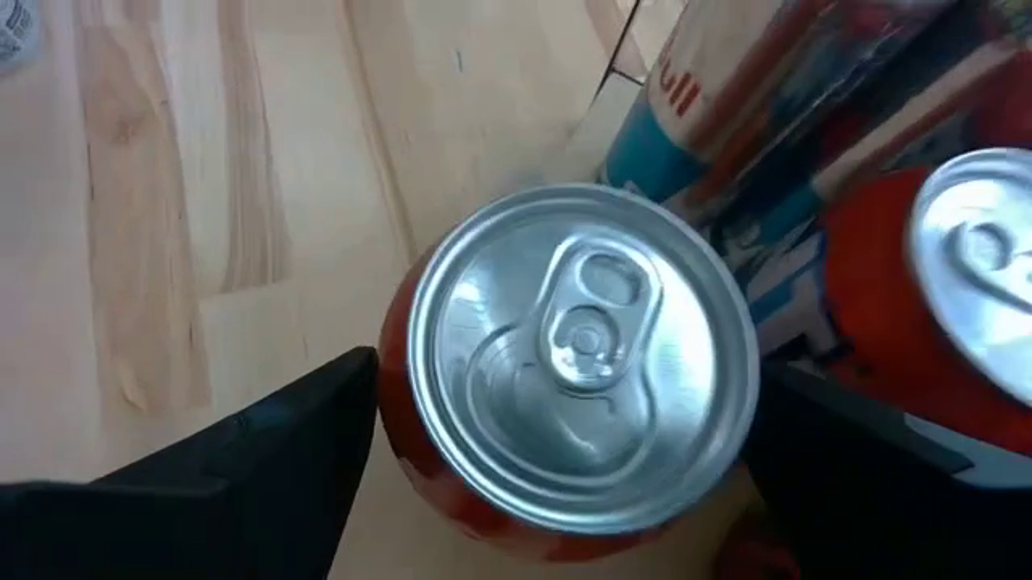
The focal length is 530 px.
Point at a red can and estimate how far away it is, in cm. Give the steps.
Position in the image: (581, 379)
Edge pixels: (581, 184), (581, 535)
Span in the image = 535 - 184 = 351 px
Physical span: about 5.5 cm
Depth = focal length * physical span / span in the image = 530 * 5.5 / 351 = 8.3 cm
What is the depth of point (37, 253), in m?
0.23
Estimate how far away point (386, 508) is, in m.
0.18
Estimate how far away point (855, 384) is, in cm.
10.6
